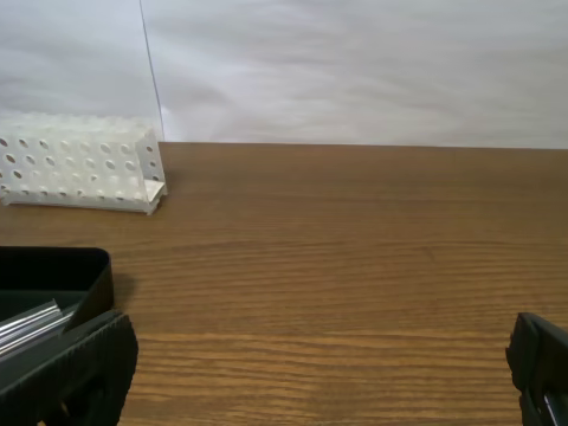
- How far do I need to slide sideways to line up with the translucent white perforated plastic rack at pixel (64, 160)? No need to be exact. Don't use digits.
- twenty-nine centimetres left
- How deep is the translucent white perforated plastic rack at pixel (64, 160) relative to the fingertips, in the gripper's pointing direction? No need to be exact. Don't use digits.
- thirty-two centimetres
